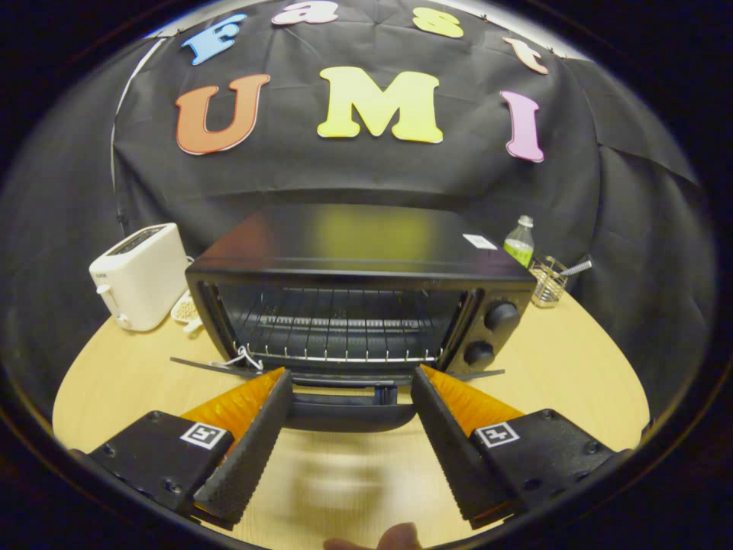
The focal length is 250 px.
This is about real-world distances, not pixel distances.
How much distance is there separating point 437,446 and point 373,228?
9.38 inches

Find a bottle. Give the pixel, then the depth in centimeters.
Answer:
[520, 241], 39.4 centimeters

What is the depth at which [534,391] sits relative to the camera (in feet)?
0.869

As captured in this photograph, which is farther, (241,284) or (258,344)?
(258,344)

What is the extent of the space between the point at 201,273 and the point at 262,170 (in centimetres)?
51.8

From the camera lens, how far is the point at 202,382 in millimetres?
263

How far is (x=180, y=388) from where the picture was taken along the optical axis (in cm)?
24.3

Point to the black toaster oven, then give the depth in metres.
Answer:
(355, 252), 0.216 metres

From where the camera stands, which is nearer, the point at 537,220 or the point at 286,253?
the point at 286,253

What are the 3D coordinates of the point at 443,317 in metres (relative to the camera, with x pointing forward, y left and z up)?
(0.254, -0.082, -0.051)

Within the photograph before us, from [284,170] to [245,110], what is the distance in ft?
0.871

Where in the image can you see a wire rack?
[336, 325]

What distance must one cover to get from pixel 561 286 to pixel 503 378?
0.319m

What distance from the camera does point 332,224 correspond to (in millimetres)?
276

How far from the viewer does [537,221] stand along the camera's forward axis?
0.711m

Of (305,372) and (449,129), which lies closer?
(305,372)

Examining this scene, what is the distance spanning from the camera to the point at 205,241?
2.042ft

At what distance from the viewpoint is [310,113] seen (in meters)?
0.524

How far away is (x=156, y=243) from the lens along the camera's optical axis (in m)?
0.325

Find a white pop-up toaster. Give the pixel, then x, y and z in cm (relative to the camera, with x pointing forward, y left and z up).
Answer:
(140, 275), at (28.5, 37.2, 0.5)

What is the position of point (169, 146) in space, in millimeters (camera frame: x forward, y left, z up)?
(472, 587, 463)

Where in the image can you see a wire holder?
[549, 280]
